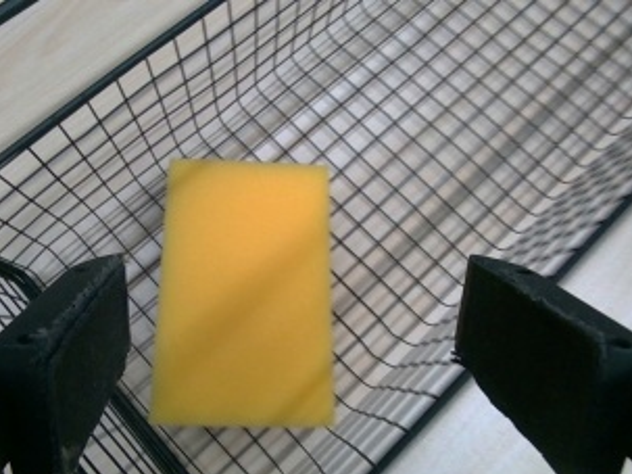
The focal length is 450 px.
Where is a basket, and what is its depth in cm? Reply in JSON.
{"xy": [493, 115], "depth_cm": 23.5}
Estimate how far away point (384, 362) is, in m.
0.20
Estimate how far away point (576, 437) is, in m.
0.07
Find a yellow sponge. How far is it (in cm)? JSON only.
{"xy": [242, 322], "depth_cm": 17.2}
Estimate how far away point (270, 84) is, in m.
0.24
